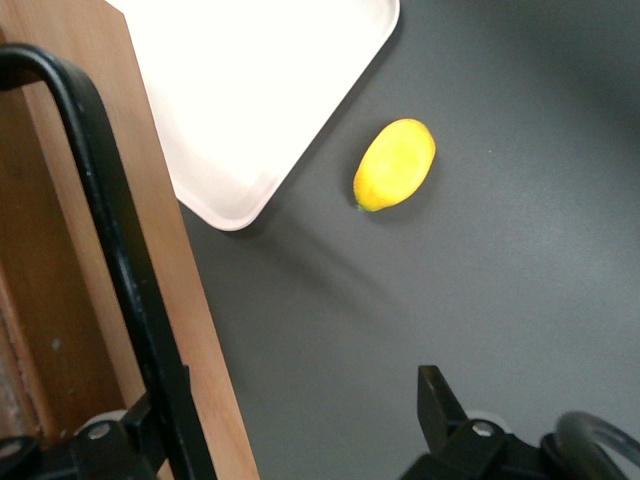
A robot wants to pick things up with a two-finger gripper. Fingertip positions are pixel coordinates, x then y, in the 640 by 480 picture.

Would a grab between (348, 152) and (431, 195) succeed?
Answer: Yes

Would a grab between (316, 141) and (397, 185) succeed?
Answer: No

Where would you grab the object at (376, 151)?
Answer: [[357, 145], [427, 190]]

